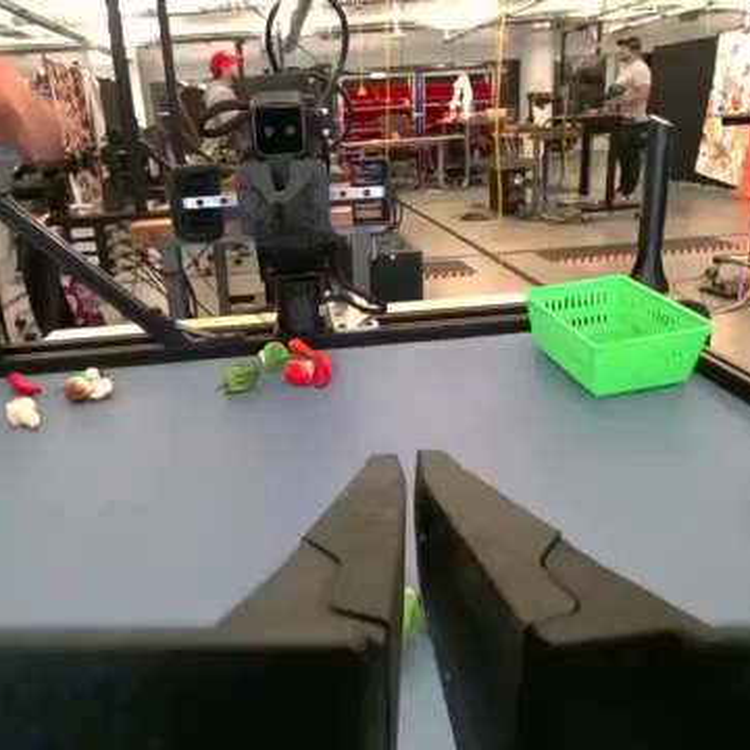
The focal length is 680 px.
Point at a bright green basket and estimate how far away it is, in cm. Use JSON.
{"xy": [644, 340], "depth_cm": 55.5}
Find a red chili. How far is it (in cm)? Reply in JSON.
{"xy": [23, 386], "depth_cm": 66.4}
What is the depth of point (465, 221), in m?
4.321
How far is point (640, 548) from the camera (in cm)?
37.4
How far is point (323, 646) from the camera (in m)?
0.035
